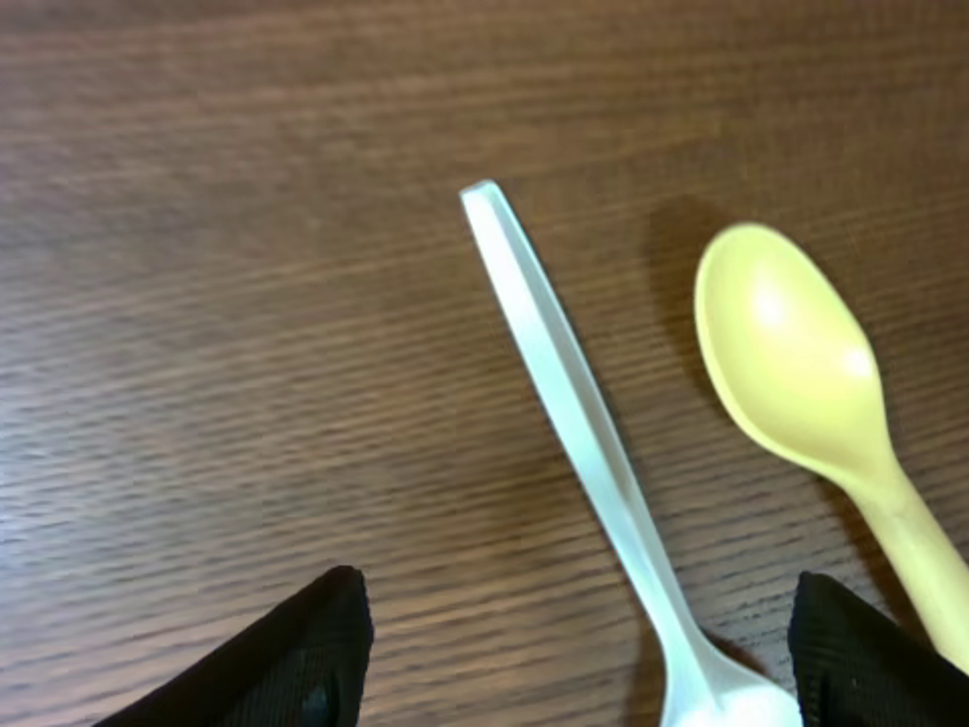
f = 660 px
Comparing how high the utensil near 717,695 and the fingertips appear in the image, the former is lower.
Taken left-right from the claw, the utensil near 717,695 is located 2.7 cm to the right.
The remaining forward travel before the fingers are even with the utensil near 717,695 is 1.8 cm.
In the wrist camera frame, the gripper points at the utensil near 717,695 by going down.
